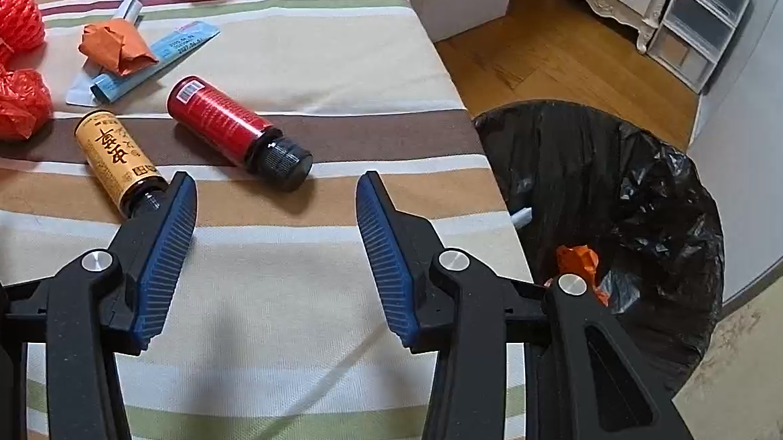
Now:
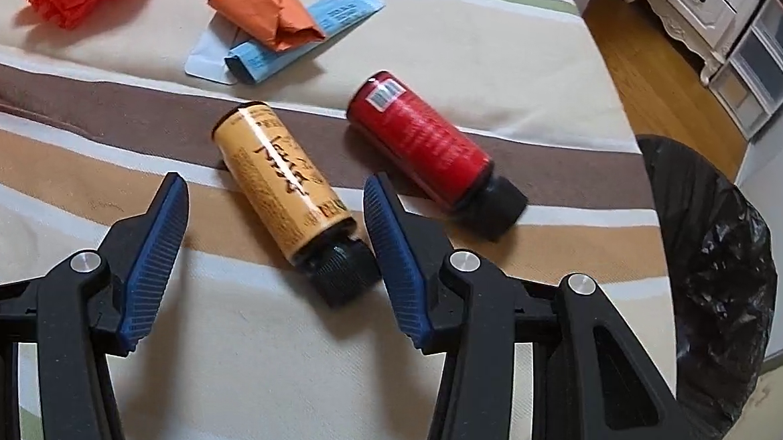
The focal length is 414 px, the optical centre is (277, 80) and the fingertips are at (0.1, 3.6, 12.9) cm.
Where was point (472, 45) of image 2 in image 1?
[288, 49]
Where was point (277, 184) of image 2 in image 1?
[108, 159]
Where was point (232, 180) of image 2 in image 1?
[90, 168]
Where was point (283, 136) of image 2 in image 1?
[116, 129]
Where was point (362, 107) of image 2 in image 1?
[174, 103]
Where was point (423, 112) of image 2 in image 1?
[219, 100]
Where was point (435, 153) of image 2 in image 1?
[223, 127]
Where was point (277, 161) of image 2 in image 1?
[108, 144]
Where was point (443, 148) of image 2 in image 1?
[227, 122]
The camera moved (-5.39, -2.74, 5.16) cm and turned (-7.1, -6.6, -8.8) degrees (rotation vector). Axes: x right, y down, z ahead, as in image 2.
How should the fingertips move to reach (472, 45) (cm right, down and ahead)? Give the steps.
Same point in image 1: (288, 49)
Lens distortion: too large to triangulate
Depth by eye ≈ 18.1 cm
Right of the camera ≈ 9.3 cm
Down from the camera ≈ -1.6 cm
Offset = (right, down, depth) − fingertips = (9.3, -1.6, 18.1) − (0.1, 3.6, 12.9) = (9.2, -5.2, 5.2) cm
If I closed now, would that point be between the fingertips? no
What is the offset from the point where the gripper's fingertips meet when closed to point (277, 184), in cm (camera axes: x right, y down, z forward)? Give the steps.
Same point in image 1: (108, 159)
Lens distortion: too large to triangulate
Depth by eye ≈ 11.6 cm
Right of the camera = (x − centre x) × depth / focal length = (277 − 277) × 11.6 / 414 = 0.0 cm
Down from the camera = (y − centre y) × depth / focal length = (184 − 80) × 11.6 / 414 = 2.9 cm
Offset = (right, down, depth) − fingertips = (0.0, 2.9, 11.6) − (0.1, 3.6, 12.9) = (-0.1, -0.7, -1.3) cm
If I closed now, would that point be between the fingertips? yes
